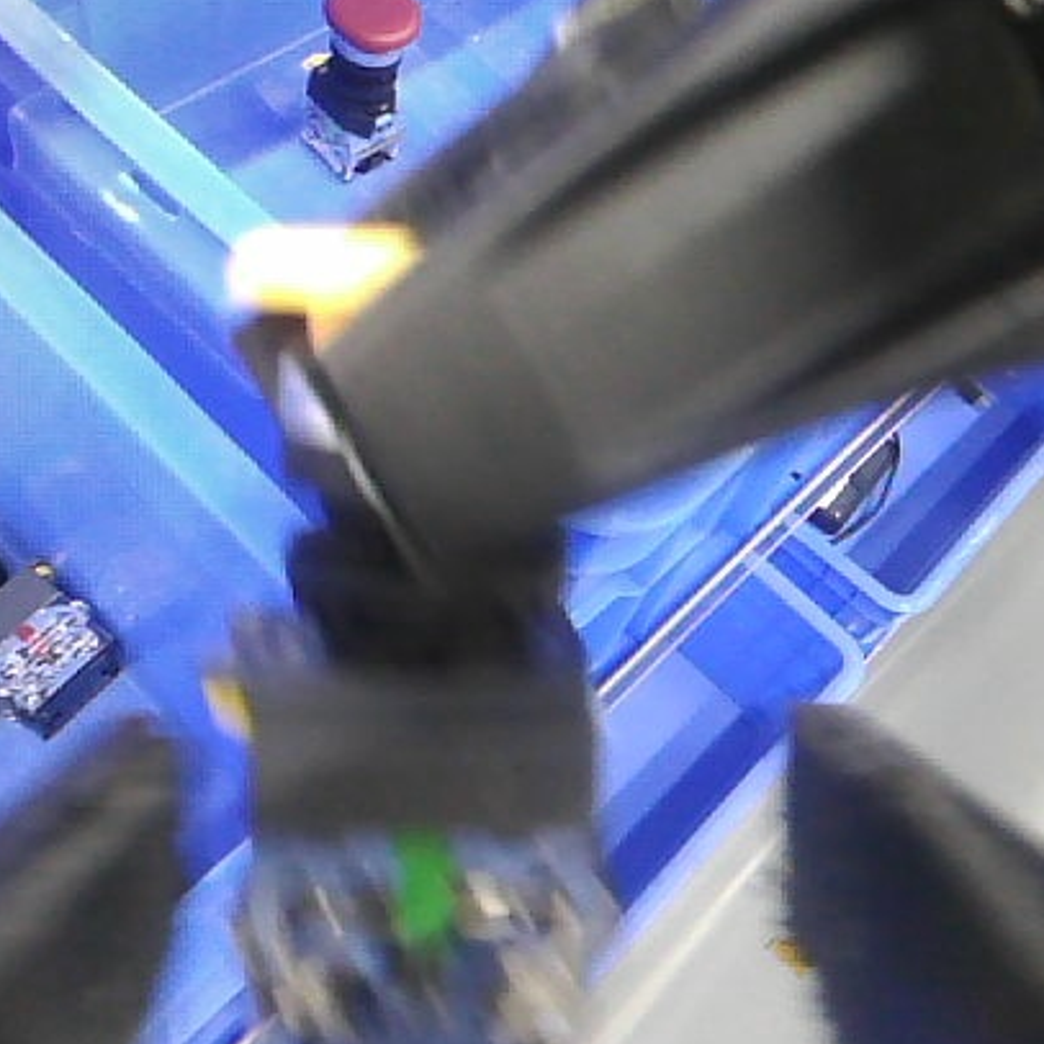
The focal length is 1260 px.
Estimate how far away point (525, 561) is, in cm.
13.0
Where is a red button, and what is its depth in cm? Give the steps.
Location: (374, 14)
Endpoints: (327, 15), (420, 15)
Apparent size = 420 - 327 = 93 px
Actual size ≈ 3.7 cm
Distance = focal length · actual size / apparent size = 1260 · 3.7 / 93 = 50.1 cm
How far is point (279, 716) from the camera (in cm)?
15.0
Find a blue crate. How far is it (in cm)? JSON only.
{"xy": [973, 459], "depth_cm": 118.2}
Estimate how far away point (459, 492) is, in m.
0.112
